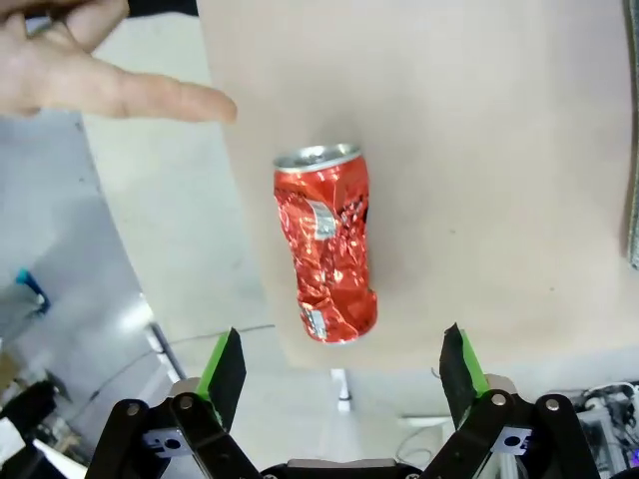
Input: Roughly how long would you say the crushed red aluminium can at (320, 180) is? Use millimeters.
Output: 125 mm
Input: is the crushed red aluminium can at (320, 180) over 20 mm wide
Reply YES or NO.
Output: YES
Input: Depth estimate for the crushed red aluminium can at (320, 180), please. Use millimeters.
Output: 184 mm
